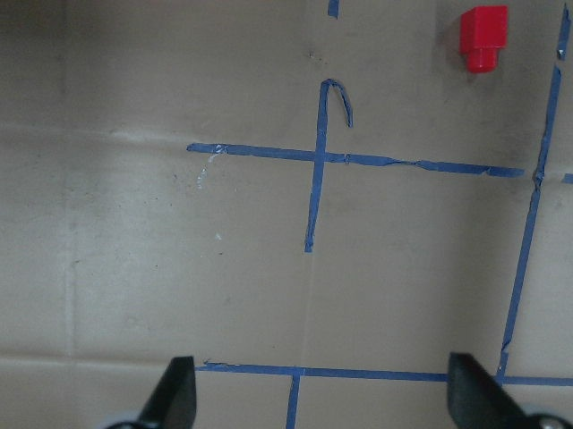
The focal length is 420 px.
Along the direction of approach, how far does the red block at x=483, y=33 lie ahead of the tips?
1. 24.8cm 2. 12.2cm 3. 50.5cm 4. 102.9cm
1
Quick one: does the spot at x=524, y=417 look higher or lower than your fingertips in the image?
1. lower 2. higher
1
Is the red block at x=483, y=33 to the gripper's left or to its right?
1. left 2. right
2
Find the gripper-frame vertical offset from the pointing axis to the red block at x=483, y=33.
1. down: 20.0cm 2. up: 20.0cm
2
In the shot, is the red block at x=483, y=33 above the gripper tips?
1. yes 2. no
1
